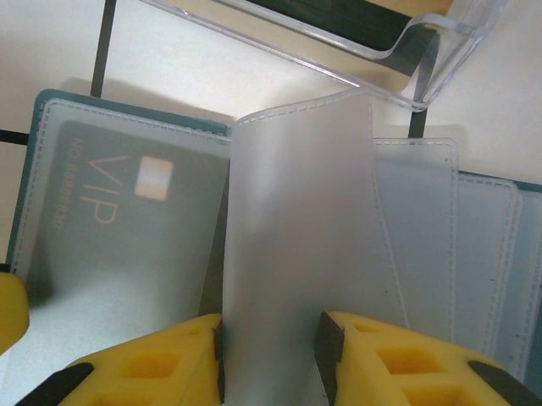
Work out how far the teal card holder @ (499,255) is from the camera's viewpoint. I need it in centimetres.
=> 8.3 centimetres
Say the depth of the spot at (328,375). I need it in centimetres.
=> 8.2 centimetres
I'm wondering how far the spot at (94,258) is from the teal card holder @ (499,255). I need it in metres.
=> 0.109 metres
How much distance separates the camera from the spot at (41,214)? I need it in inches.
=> 3.8 inches
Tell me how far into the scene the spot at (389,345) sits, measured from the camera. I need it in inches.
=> 2.7 inches
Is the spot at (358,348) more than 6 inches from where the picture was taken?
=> No
